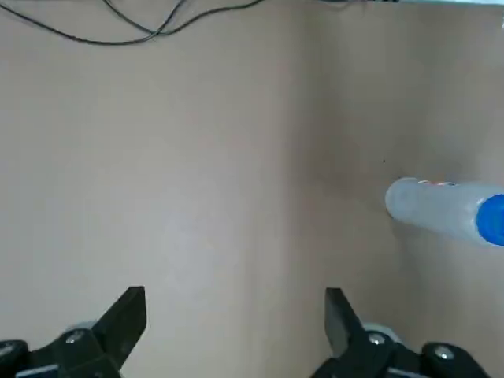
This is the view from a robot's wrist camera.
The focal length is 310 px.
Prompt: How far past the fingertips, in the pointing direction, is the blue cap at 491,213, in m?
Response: The blue cap at 491,213 is 0.223m ahead.

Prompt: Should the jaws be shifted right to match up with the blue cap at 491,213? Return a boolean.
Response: true

